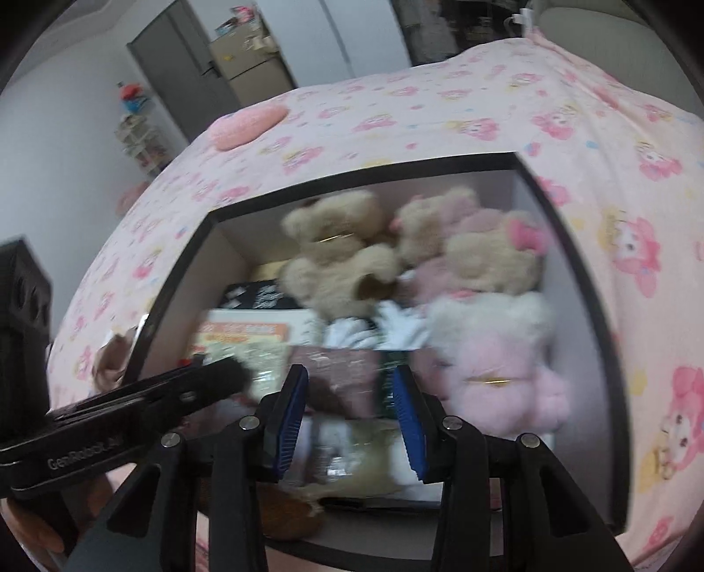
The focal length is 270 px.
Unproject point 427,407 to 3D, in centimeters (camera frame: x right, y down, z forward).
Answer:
(2.7, 3.6, 8.5)

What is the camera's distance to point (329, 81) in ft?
4.444

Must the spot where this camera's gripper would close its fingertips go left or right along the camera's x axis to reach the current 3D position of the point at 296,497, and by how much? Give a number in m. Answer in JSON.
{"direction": "left", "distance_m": 0.028}

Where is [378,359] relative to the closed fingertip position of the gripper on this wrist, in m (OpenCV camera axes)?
(0.013, -0.008, 0.001)

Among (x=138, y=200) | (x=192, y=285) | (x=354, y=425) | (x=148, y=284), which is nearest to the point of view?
(x=354, y=425)

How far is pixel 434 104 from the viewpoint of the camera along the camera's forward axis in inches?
17.21

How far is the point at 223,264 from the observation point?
0.265m

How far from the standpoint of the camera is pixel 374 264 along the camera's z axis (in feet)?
0.536

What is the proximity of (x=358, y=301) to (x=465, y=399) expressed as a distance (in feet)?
0.303

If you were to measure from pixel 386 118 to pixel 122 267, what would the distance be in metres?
0.712

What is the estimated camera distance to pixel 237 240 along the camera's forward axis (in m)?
0.271

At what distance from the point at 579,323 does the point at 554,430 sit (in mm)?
63

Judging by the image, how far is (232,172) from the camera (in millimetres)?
542

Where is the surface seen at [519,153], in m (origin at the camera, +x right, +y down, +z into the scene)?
(0.234, -0.202, 0.275)

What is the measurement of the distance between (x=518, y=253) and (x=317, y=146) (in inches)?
17.47

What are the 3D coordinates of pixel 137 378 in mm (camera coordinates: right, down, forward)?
(-165, 60, 159)

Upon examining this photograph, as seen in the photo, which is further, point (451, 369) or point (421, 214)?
point (421, 214)

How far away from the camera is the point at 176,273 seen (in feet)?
0.683

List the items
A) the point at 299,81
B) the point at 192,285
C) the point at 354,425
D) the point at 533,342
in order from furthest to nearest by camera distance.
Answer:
1. the point at 299,81
2. the point at 192,285
3. the point at 354,425
4. the point at 533,342

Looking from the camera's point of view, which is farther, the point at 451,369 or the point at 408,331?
the point at 408,331

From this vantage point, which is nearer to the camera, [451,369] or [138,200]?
[451,369]

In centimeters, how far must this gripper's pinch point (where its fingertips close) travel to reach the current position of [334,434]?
3.8

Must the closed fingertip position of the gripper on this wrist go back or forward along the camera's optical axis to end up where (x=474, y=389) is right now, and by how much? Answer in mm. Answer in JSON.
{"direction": "back", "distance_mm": 28}

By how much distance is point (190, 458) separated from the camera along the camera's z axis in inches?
2.41

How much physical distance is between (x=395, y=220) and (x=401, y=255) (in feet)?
0.086

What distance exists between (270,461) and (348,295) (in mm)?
118

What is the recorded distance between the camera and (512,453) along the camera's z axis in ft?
0.206
